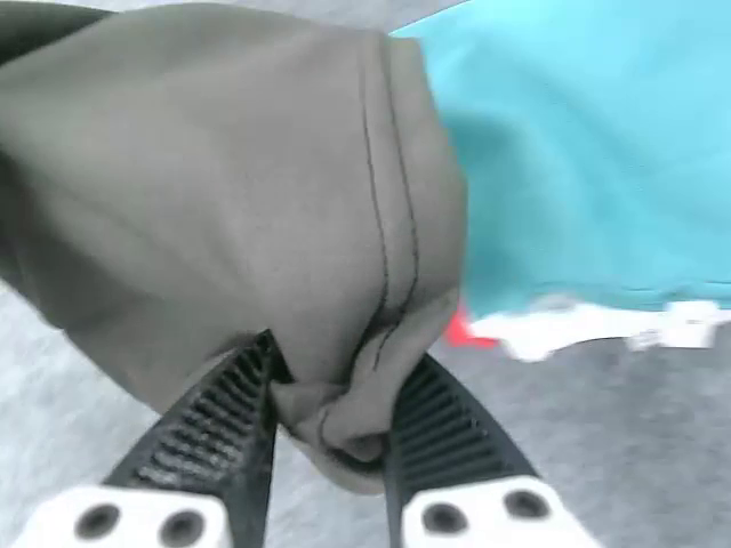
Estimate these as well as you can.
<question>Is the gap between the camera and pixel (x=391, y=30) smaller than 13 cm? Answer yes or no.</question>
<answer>No</answer>
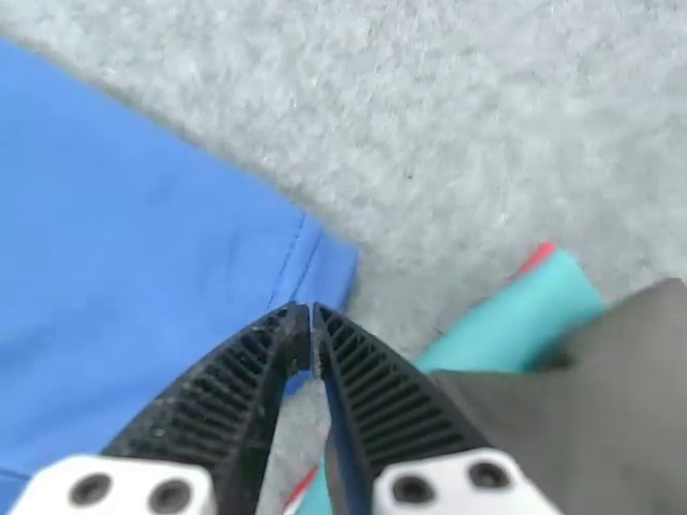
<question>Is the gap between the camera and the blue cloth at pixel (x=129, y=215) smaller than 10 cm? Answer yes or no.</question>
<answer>No</answer>
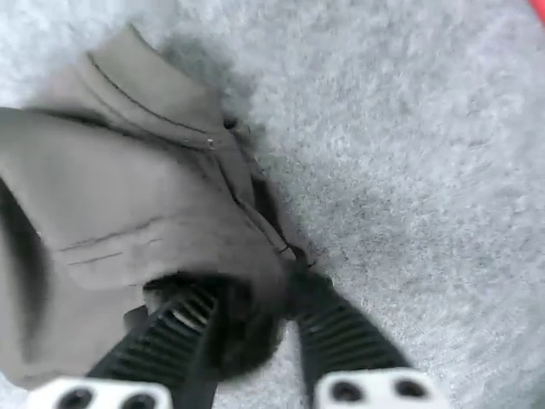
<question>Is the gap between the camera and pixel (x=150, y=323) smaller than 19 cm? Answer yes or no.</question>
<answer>Yes</answer>
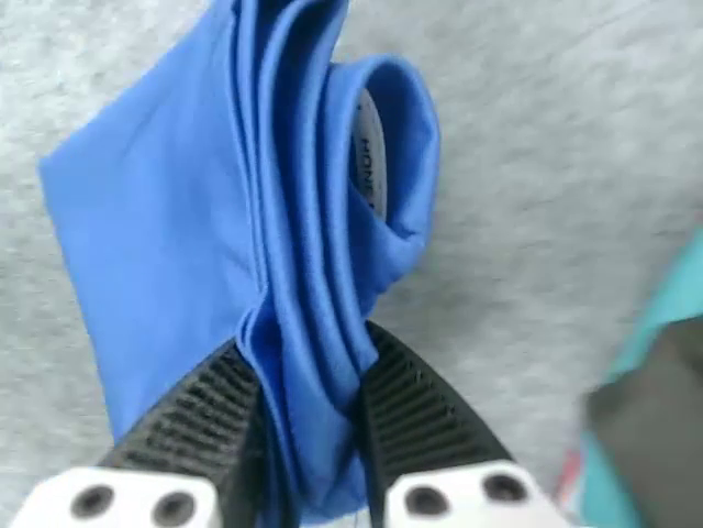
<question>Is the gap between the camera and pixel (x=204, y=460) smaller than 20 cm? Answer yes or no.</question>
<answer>Yes</answer>
